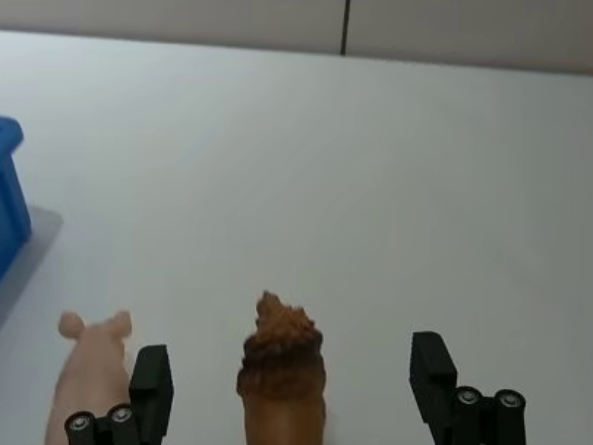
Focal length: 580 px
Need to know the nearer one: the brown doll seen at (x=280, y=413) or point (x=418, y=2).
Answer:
The brown doll seen at (x=280, y=413) is in front.
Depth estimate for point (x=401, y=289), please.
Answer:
The depth is 32.9 cm.
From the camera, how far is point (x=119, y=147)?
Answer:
Point (x=119, y=147) sits about 41.4 cm away.
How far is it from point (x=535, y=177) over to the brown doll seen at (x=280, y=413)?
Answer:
Around 29.1 cm, point to point.
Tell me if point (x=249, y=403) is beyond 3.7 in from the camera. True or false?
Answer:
true
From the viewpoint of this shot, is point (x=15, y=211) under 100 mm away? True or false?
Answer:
false
